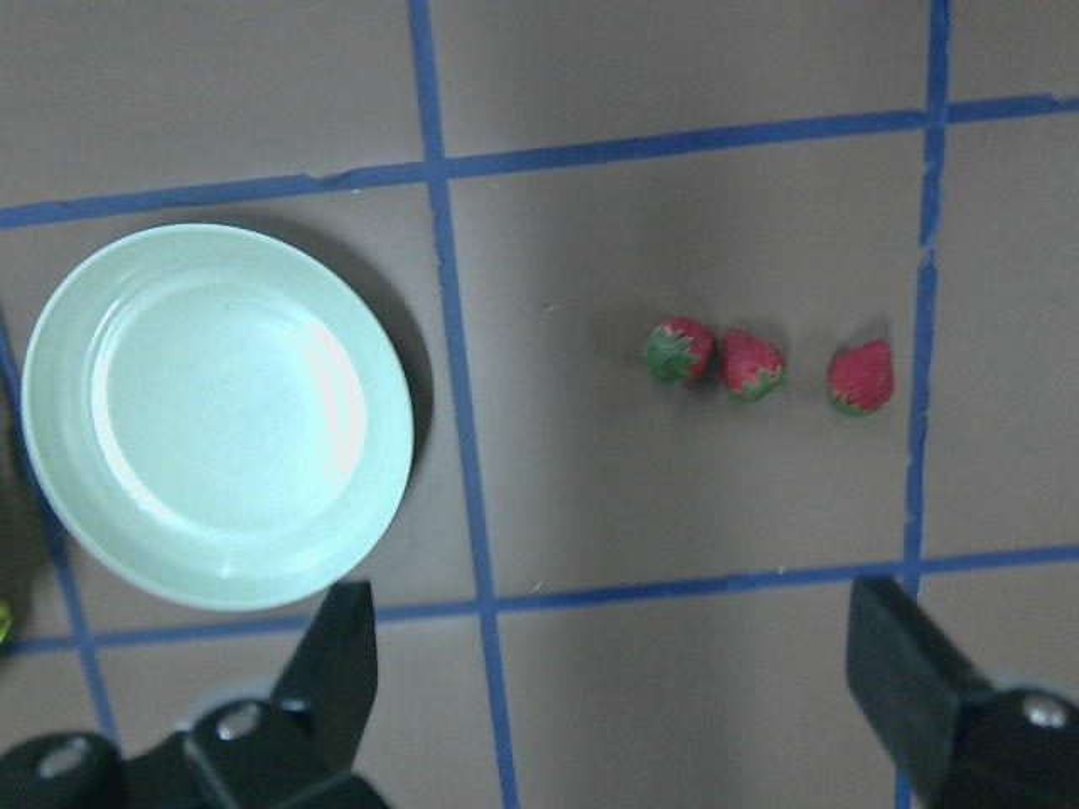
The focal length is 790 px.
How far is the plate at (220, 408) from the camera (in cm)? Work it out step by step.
Physical size ≈ 19.4 cm
Edges: (22, 417), (410, 417)
Size in the image = 410 - 22 = 388 px
Depth = focal length · physical size / size in the image = 790 · 19.4 / 388 = 39.5 cm
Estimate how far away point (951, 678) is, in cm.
10.8
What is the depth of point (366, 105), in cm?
37.5
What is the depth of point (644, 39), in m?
0.36
